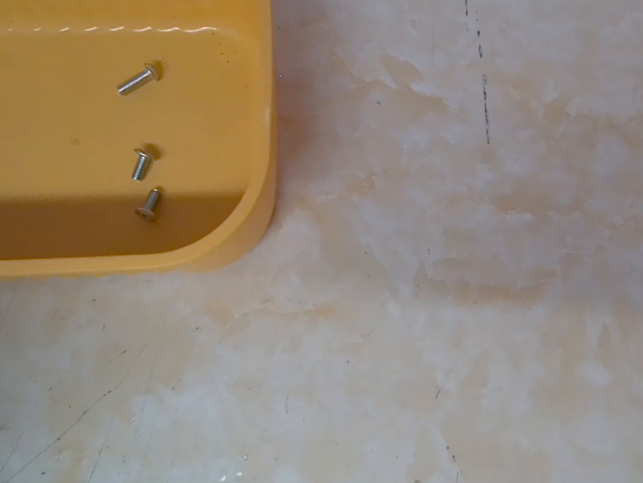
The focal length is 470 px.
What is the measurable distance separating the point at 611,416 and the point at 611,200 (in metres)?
0.12

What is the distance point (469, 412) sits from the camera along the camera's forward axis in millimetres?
245

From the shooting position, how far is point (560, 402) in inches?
9.46

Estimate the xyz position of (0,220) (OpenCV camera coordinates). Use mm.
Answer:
(-173, -9, 299)

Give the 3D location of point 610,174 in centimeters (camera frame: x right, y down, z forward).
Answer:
(17.7, -3.9, 26.9)

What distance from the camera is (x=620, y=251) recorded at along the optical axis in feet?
0.84

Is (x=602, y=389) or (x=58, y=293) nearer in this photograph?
(x=602, y=389)

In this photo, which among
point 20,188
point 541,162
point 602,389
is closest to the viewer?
point 602,389

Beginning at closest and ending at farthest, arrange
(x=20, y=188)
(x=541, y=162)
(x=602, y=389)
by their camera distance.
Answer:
(x=602, y=389)
(x=541, y=162)
(x=20, y=188)

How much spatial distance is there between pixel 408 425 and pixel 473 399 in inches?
1.51

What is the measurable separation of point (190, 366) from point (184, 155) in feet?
0.37

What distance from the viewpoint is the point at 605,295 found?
252 millimetres

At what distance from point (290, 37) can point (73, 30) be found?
0.411 ft

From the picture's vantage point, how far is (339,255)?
0.905 ft

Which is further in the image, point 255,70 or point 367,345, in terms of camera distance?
point 255,70

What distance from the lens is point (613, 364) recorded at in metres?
0.24

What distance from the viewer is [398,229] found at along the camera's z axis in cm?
27.6

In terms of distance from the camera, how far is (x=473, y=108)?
289mm

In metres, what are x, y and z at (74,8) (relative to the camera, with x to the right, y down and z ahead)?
(-0.134, -0.120, 0.307)

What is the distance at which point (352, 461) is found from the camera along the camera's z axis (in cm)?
24.7

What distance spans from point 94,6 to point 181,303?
0.539 ft

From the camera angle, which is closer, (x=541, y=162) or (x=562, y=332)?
(x=562, y=332)
